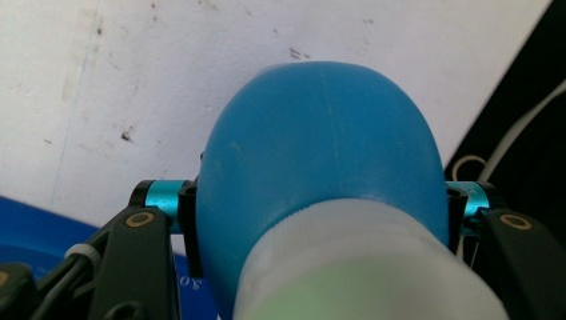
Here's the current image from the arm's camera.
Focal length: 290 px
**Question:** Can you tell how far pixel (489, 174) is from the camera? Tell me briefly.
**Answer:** Looking through the camera, pixel (489, 174) is about 13.5 in away.

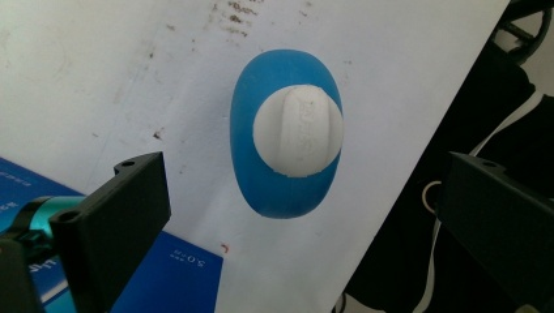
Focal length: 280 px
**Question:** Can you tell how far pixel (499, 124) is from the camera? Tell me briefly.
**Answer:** Looking through the camera, pixel (499, 124) is about 15.7 in away.

